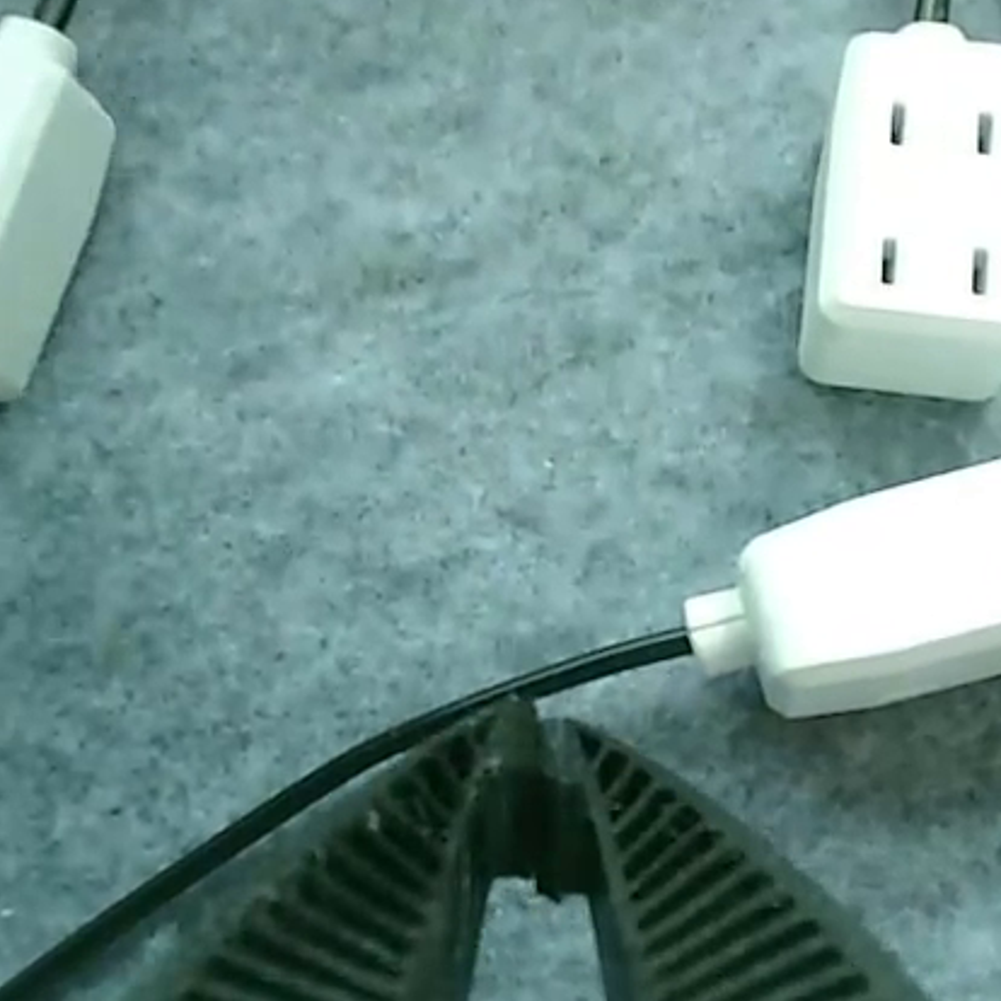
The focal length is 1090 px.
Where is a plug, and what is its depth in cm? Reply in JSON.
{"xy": [924, 281], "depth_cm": 14.3}
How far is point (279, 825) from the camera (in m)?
0.144
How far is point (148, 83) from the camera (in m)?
0.183
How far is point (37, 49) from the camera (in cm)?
16.2
